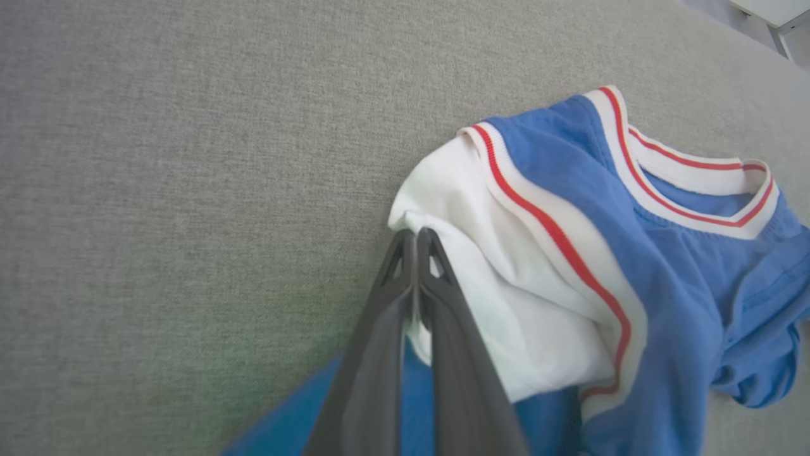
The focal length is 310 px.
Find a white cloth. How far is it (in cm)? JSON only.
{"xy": [535, 317], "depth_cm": 11.8}
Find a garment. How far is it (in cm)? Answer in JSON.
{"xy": [696, 227], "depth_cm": 17.0}
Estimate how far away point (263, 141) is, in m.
0.123
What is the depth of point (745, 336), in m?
0.154
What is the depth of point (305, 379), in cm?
11.2
